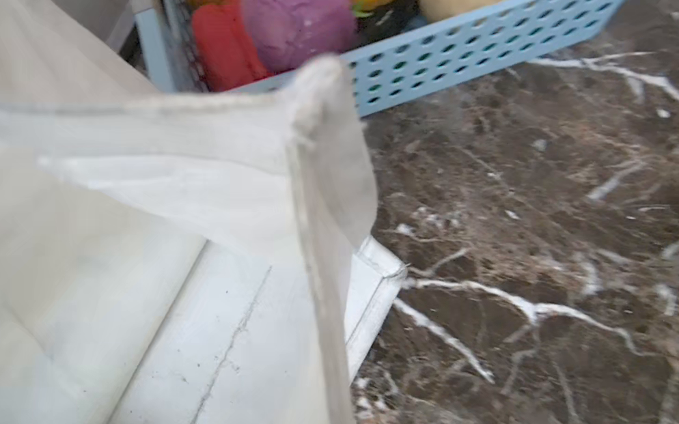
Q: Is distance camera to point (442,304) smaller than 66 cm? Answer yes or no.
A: yes
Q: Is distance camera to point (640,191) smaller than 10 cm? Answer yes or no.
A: no
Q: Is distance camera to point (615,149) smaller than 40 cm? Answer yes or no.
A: yes
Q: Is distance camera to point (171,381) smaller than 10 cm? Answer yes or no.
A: no
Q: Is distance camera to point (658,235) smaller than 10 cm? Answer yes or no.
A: no
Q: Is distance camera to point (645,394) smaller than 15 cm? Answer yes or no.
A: no
